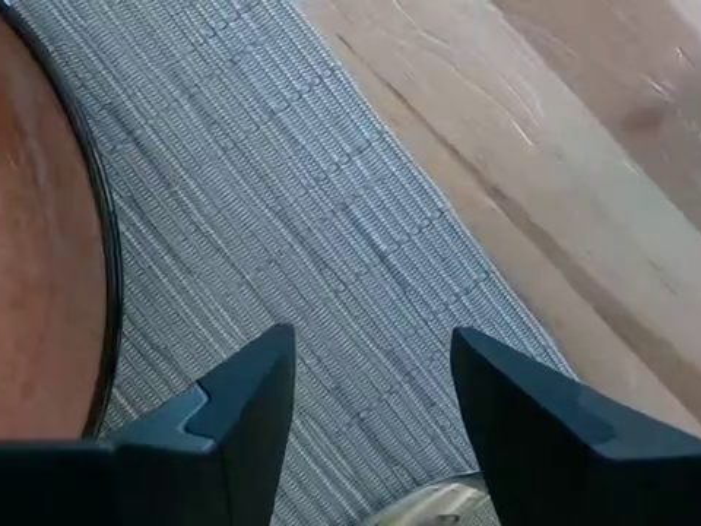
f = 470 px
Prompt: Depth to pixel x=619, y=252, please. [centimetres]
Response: 16.8cm

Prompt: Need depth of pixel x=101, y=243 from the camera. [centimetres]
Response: 13.7cm

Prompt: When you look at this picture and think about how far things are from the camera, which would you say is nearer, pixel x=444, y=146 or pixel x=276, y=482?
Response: Pixel x=276, y=482

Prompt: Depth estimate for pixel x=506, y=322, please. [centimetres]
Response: 16.4cm

